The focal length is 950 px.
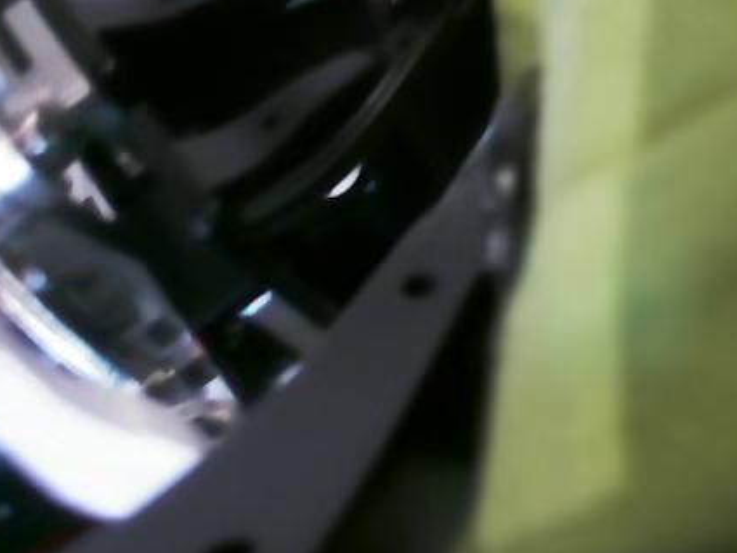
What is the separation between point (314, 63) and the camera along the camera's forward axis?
0.164 metres

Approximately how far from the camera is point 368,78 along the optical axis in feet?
0.514

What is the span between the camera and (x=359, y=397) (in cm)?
7.3

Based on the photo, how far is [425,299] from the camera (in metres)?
0.084
